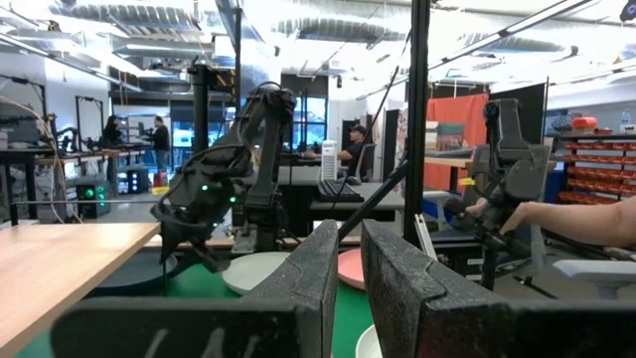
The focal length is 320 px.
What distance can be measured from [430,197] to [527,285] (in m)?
0.983

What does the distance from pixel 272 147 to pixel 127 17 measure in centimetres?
402.3

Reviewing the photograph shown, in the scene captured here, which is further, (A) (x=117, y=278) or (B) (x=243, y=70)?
(B) (x=243, y=70)

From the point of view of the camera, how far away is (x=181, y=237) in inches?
20.93

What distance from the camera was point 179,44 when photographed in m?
4.628

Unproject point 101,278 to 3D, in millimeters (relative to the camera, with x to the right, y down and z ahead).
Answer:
(-211, 93, 307)

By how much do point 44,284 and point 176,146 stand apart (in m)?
5.211

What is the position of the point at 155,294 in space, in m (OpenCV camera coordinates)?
(-0.287, 0.196, 0.556)

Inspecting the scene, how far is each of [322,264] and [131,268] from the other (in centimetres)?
71.4

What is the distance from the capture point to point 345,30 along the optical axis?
158.93 inches

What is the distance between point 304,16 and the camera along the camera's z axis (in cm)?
385.9

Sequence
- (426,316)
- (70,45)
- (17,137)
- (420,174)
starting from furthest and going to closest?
(70,45) → (17,137) → (420,174) → (426,316)

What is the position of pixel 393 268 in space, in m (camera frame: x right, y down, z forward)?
(0.016, 0.020, 0.072)

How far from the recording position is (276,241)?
785 millimetres

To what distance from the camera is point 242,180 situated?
1.972 ft

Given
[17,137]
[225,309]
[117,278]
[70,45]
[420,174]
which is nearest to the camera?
[225,309]

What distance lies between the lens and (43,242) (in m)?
0.387

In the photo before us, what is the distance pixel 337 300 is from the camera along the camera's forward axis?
0.547 m

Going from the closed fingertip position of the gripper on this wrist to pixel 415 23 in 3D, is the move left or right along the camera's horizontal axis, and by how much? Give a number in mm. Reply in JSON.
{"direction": "right", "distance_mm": 204}

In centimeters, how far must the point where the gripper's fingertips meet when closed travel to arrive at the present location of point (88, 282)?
28.7

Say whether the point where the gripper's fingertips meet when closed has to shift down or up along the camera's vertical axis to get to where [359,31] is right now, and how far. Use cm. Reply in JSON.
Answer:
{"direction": "up", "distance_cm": 192.0}

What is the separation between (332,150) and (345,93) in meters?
2.220

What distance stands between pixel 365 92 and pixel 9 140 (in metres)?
4.482

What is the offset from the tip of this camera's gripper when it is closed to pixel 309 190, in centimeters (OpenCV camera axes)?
(-4.7, 0.9, 98.0)

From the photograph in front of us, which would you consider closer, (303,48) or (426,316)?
(426,316)

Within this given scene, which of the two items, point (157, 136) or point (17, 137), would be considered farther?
point (157, 136)

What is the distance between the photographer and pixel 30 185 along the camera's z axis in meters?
3.382
